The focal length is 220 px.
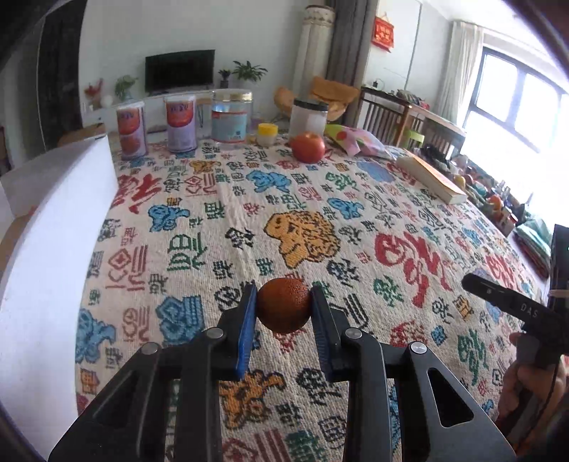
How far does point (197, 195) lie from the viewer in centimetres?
30.2

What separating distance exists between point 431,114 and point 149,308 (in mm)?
2436

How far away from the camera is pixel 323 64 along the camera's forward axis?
2084mm

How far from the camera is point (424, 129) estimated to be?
2533 mm

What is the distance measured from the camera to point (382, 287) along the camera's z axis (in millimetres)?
225

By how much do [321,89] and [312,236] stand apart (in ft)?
7.963

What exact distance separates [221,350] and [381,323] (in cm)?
17.5

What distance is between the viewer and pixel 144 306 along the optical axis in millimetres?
168

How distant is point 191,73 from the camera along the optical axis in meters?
1.950

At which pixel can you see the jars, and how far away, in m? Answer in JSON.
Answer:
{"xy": [231, 115], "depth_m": 0.388}

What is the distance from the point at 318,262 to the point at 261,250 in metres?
0.064

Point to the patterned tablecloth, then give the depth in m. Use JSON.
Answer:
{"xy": [355, 199], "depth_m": 0.354}

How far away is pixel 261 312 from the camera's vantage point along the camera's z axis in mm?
108

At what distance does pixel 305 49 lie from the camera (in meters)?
1.967

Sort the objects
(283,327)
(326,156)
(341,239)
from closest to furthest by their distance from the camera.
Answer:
(283,327)
(341,239)
(326,156)

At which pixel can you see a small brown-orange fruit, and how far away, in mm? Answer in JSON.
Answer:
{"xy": [283, 310], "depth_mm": 105}

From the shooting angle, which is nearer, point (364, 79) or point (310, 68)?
point (364, 79)

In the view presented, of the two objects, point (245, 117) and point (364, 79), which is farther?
point (364, 79)

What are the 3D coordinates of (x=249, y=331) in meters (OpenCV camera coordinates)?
(-0.014, 0.041, 0.086)

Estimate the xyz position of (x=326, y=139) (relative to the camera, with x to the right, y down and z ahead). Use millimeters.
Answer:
(127, -276, 580)
